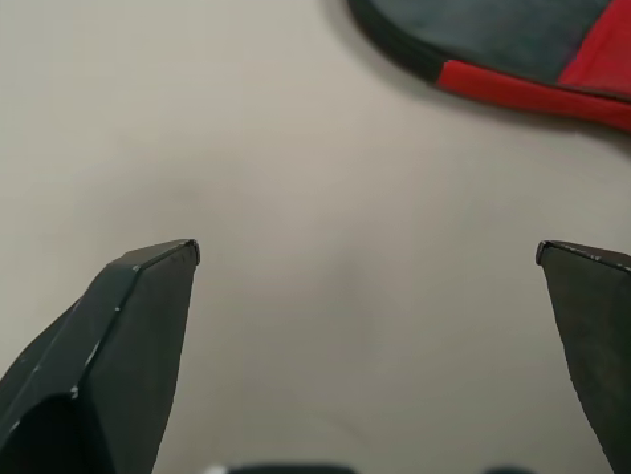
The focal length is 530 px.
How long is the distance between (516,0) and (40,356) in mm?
237

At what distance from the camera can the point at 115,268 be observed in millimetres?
76

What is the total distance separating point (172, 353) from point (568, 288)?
68 mm

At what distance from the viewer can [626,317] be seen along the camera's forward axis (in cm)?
7.4

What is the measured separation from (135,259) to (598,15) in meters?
0.24

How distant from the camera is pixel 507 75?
0.664 ft

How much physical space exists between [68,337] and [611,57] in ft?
0.77

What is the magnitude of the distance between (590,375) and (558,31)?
0.19m

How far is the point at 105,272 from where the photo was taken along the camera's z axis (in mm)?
75

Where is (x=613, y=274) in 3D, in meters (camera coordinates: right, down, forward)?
(0.045, 0.006, 0.078)

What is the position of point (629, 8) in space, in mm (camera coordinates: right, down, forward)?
(143, -104, 229)

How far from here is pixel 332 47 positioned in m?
0.22

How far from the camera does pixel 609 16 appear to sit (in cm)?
22.6

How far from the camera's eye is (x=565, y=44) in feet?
0.71

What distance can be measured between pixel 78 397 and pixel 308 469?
27mm

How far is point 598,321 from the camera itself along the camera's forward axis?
0.268ft

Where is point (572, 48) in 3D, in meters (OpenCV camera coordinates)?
(0.109, -0.080, 0.216)

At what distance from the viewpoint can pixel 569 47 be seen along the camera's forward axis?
216mm
